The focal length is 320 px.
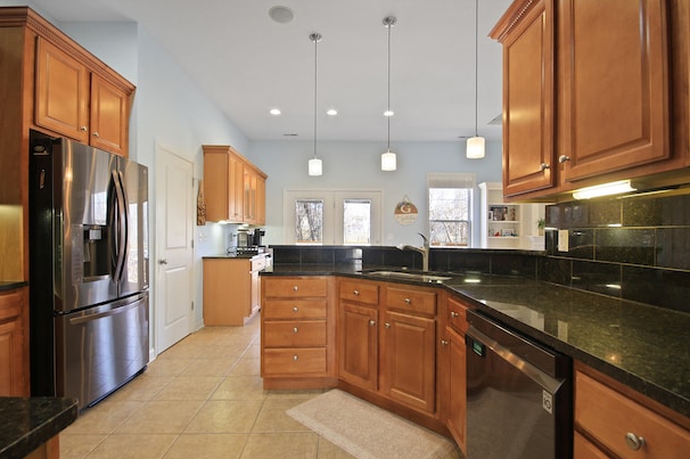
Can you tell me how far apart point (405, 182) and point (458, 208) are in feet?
3.80

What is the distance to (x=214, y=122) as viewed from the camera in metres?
4.59

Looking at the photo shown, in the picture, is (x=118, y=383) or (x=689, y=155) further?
(x=118, y=383)

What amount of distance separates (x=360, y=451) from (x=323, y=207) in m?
4.86

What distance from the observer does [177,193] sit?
357cm

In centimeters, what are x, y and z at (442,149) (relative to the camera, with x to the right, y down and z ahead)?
(193, -157, 635)

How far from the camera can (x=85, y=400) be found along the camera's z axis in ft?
6.98

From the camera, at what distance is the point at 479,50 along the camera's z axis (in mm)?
3299

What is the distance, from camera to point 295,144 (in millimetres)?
6328

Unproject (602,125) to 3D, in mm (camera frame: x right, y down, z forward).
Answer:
(940, -377, 1171)

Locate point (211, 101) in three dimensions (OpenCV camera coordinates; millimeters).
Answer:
(-1859, -1773, 4478)

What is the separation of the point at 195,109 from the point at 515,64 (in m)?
3.63

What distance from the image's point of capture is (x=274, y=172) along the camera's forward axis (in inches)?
249

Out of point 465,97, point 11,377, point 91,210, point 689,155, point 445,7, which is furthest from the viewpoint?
point 465,97

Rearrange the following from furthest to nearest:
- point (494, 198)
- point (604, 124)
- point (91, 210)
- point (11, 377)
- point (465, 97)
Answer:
point (494, 198)
point (465, 97)
point (91, 210)
point (11, 377)
point (604, 124)

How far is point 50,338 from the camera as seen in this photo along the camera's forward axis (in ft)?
6.45

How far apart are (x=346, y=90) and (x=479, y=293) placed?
11.2 feet

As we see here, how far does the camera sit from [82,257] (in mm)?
2118

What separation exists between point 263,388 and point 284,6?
3.09 metres

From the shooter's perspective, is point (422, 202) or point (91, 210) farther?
point (422, 202)

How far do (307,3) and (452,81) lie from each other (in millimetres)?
2095

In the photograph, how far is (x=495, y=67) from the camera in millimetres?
3633

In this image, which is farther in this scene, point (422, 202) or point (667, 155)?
point (422, 202)
